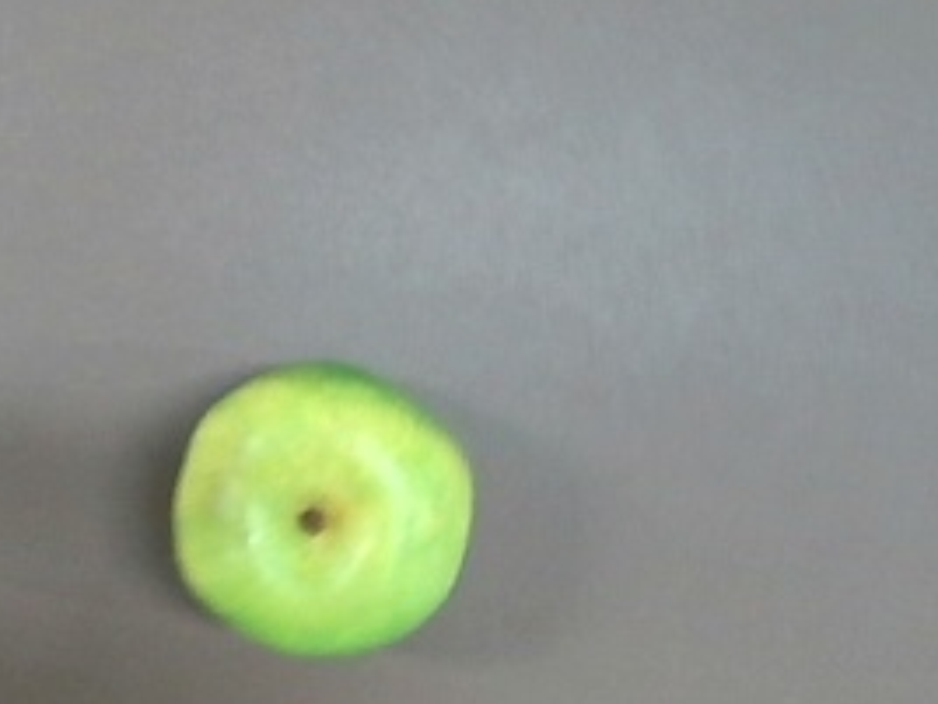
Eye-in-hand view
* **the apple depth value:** 32.6 cm.
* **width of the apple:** 7.3 cm.
